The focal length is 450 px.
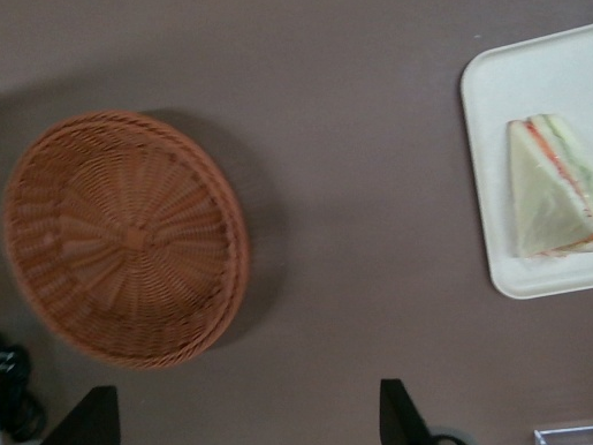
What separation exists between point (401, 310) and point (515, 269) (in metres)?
0.134

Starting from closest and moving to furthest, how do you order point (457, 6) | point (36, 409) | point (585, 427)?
1. point (457, 6)
2. point (585, 427)
3. point (36, 409)

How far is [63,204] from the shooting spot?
0.545m

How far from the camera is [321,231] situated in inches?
20.19

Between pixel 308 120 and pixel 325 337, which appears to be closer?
pixel 308 120

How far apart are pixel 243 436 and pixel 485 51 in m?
0.544

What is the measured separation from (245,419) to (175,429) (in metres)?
0.102

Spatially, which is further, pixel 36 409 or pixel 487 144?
pixel 36 409

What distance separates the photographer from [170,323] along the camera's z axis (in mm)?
554

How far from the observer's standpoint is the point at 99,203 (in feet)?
1.757

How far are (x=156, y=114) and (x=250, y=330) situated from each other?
0.278 m

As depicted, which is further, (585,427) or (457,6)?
(585,427)

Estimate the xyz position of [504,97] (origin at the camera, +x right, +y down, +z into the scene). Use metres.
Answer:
(0.213, -0.128, 0.449)

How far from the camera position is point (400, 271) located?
0.506m

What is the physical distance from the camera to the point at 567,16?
42.7 centimetres

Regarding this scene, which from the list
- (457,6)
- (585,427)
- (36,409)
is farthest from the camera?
(36,409)

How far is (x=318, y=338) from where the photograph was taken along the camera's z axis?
0.540 metres

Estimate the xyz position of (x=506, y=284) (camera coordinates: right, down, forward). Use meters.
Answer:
(0.233, 0.069, 0.484)

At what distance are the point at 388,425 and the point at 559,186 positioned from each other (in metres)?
0.402

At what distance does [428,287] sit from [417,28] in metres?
0.279

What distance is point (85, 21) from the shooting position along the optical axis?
0.513 m

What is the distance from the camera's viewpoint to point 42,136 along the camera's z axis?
0.484 meters

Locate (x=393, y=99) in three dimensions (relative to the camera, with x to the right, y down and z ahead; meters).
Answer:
(0.103, -0.130, 0.471)
